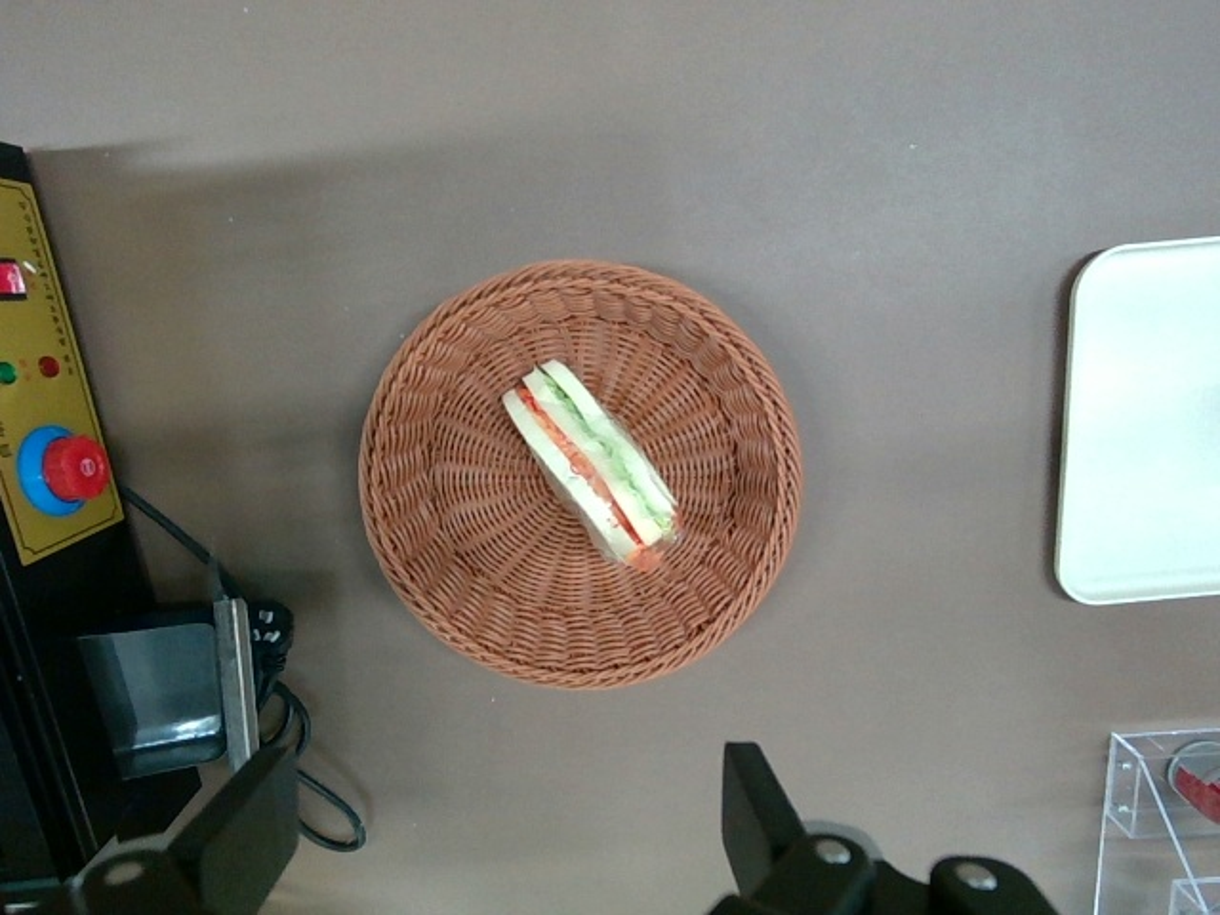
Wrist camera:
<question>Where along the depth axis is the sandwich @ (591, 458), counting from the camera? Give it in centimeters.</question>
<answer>About 43.8 centimeters from the camera.</answer>
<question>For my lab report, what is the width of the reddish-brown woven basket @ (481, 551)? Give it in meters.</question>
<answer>0.288 meters or so.</answer>
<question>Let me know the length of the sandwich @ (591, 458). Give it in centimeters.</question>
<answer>I'd put the sandwich @ (591, 458) at 14.4 centimeters.</answer>
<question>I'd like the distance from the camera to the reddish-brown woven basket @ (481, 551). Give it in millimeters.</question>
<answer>Roughly 538 millimeters.</answer>
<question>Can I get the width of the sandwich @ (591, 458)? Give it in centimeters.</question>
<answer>5.3 centimeters, roughly.</answer>
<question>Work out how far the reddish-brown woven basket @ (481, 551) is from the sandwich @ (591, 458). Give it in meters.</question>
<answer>Looks like 0.146 meters.</answer>
